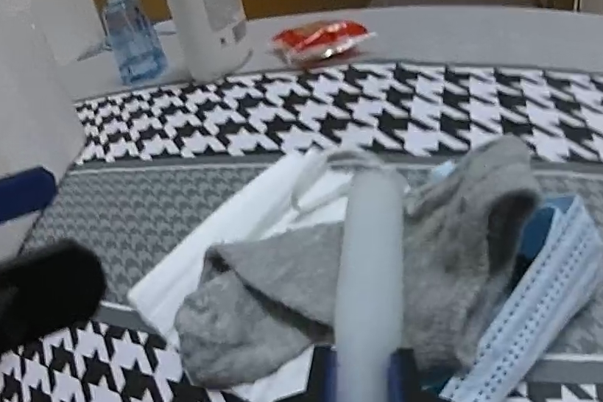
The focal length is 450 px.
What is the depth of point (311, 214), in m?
0.208
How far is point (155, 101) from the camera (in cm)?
34.5
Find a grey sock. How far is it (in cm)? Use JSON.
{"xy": [251, 302], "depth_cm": 15.7}
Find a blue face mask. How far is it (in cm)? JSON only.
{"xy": [545, 288], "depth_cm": 12.9}
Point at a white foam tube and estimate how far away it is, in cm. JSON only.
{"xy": [370, 258], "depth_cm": 14.7}
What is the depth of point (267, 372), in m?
0.146
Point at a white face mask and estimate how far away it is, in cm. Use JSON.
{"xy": [229, 222], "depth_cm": 20.3}
